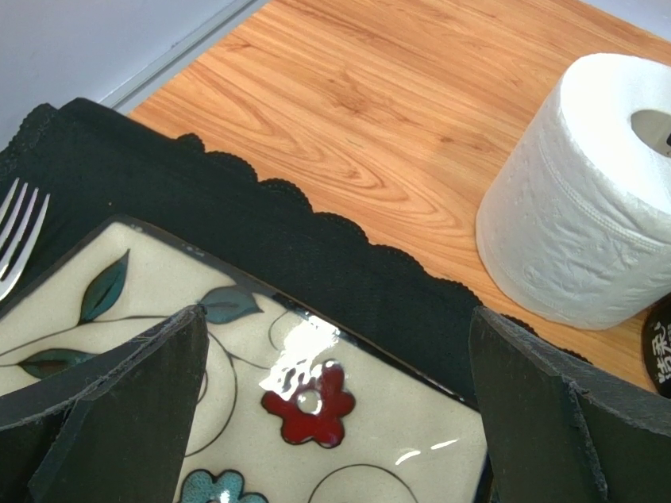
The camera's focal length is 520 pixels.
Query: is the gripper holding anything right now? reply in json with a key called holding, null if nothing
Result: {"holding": null}
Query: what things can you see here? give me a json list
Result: ["square plate with flowers and leaves", "fork", "black cloth with scalloped edge", "white paper roll", "wooden surface", "dark object with white lettering", "gripper fingers"]
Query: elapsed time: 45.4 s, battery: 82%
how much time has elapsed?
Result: 45.4 s
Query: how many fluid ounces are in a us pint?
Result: there are 16 us fluid ounces in a us pint.
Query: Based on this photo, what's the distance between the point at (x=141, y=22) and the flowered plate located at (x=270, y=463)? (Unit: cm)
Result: 33.1 cm
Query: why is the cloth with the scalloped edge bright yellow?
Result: it isn't yellow, it's black
